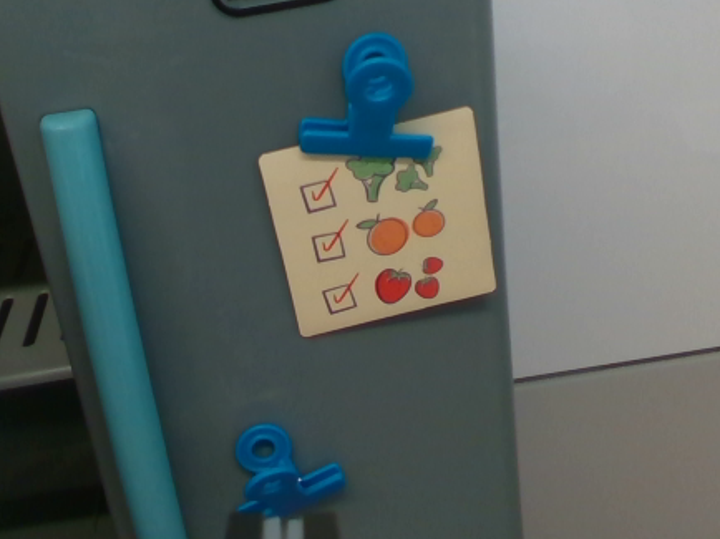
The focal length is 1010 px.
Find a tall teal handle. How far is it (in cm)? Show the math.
Pixel: (70, 133)
Opposite edges: (95, 370), (145, 359)
Span in the image = √((145 − 95)² + (370 − 359)²) = 51 px
Real span ≈ 1.8 cm
Distance from the camera = focal length × real span / span in the image = 1010 × 1.8 / 51 = 35.6 cm
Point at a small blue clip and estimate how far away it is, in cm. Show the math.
Pixel: (375, 70)
Opposite edges: (365, 156), (369, 34)
Span in the image = √((369 − 365)² + (156 − 34)²) = 122 px
Real span ≈ 4.4 cm
Distance from the camera = focal length × real span / span in the image = 1010 × 4.4 / 122 = 36.4 cm
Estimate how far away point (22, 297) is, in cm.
53.7
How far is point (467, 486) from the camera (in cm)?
44.0
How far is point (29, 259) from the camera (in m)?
0.58
